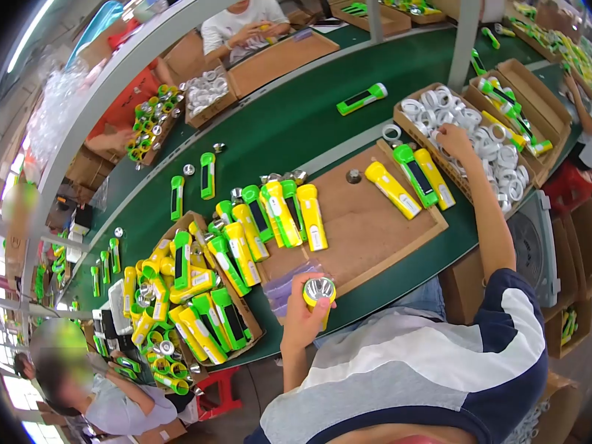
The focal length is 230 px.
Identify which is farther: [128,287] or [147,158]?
[147,158]

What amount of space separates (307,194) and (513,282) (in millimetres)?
486

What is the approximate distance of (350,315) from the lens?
55.4 centimetres

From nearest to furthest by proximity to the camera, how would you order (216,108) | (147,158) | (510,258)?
1. (510,258)
2. (216,108)
3. (147,158)

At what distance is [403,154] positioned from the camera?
1.657ft

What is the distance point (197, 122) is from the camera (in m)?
0.796

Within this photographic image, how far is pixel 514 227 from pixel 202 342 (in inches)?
41.24

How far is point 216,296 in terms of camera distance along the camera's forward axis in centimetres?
51.7

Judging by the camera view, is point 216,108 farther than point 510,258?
Yes

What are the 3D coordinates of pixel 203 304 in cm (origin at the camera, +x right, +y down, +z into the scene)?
(-22.9, 19.9, 50.1)

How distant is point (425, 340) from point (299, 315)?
201 millimetres

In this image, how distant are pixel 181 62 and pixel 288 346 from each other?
2.225 m

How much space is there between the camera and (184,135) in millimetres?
909

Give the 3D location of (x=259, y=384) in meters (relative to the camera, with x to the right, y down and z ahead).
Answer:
(-0.211, 0.858, 0.975)

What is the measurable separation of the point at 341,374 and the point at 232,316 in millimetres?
347

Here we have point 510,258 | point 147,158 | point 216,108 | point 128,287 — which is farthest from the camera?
point 147,158

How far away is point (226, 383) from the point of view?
107.8 cm

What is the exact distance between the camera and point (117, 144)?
0.753 metres

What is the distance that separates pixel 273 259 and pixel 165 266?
0.306 meters

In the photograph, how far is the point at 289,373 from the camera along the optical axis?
0.358 meters

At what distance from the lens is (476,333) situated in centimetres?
18.7

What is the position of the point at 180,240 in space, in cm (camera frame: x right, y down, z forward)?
(-31.1, 5.0, 55.8)

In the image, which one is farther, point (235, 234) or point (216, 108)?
point (216, 108)
